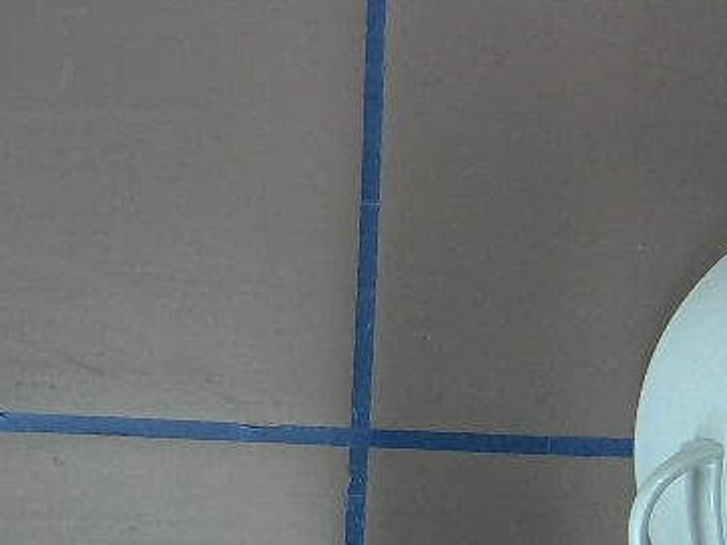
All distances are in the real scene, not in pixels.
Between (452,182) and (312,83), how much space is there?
8.8 centimetres

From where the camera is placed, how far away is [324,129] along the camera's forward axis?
1.578ft

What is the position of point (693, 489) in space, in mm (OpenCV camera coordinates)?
(131, 87, 377)

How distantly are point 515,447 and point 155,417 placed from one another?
0.187 m

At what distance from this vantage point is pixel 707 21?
19.23 inches

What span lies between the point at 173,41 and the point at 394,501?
0.264 m

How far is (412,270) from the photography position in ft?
1.580

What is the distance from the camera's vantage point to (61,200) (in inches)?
18.72

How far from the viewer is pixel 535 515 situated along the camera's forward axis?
482mm

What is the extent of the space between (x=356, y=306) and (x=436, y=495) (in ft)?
0.349

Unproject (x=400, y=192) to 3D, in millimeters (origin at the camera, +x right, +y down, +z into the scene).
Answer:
(19, -41, 482)

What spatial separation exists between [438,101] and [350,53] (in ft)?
0.169

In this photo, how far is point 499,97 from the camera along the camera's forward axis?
484mm

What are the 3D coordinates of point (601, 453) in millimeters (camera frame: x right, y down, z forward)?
(122, 93, 484)

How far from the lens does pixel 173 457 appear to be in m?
0.476

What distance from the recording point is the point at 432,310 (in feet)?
1.580

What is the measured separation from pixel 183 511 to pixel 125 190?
0.171 meters

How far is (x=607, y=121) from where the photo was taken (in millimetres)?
486
